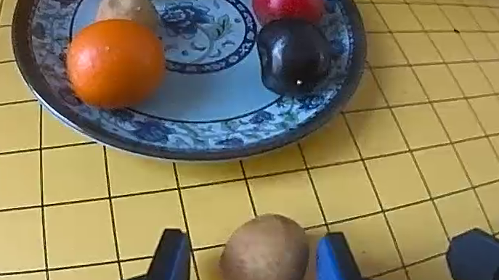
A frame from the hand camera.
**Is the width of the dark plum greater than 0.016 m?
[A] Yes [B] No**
A

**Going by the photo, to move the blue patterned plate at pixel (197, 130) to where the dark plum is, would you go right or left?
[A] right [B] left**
A

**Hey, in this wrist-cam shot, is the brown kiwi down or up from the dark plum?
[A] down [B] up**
A

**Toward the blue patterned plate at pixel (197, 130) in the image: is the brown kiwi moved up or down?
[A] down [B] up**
B

